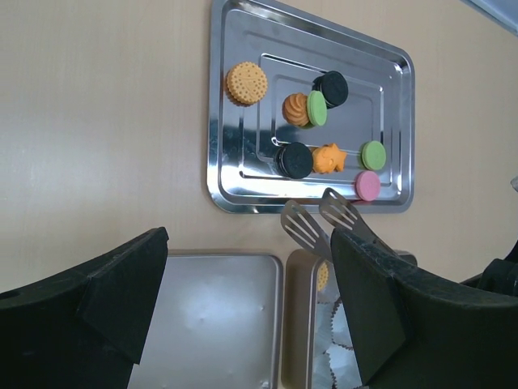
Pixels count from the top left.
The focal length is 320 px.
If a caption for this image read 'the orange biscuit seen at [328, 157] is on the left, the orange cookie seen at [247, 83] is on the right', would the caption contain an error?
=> Yes.
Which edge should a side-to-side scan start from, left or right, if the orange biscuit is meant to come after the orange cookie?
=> Left.
